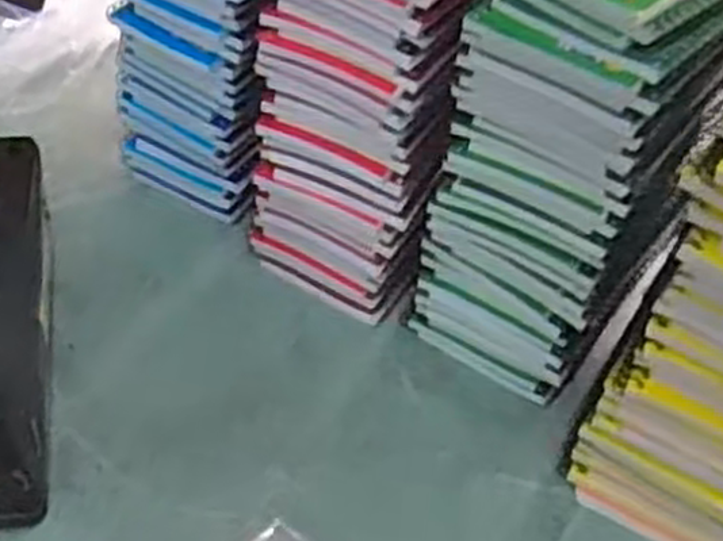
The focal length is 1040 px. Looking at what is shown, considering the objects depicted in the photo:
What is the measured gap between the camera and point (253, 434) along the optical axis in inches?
22.45

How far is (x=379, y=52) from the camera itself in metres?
0.510

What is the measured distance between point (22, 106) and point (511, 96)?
38.8cm

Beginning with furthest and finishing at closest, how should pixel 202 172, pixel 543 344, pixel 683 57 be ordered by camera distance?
pixel 202 172 → pixel 543 344 → pixel 683 57

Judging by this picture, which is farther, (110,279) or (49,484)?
(110,279)

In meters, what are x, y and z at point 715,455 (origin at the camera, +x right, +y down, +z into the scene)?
(0.162, 0.085, 0.513)

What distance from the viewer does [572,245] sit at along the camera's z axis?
52.4 centimetres

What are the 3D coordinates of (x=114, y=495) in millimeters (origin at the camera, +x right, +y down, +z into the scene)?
(-128, 117, 531)

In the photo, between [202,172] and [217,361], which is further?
[202,172]

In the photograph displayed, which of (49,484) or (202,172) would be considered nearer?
(49,484)

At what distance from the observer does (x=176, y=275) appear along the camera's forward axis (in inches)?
25.25

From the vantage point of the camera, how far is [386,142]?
0.545m

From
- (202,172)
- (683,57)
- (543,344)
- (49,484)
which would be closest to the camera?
(683,57)

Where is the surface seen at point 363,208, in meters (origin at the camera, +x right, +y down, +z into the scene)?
(0.000, -0.034, 0.582)

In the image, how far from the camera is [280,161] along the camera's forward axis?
23.39 inches

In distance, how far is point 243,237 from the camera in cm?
66.8

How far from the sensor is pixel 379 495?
0.554 m

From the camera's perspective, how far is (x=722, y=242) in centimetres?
44.3

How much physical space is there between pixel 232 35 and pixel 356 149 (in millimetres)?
101

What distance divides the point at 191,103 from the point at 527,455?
28.5cm

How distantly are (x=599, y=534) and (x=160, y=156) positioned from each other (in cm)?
35.0

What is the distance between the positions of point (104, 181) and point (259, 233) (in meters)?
0.124

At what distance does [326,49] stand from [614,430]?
0.773 ft
